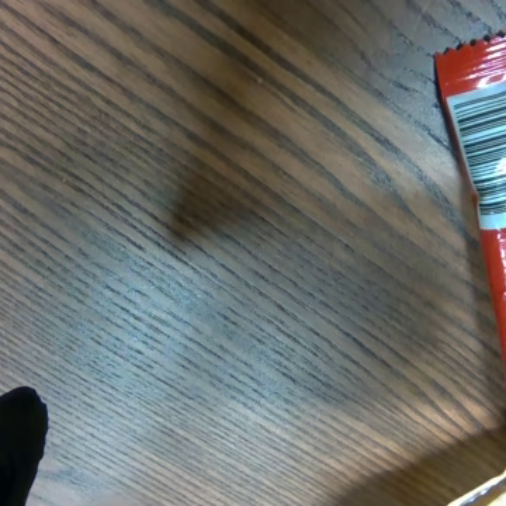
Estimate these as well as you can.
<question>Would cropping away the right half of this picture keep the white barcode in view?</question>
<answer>No.</answer>
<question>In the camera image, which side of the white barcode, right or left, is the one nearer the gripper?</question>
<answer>Left.</answer>
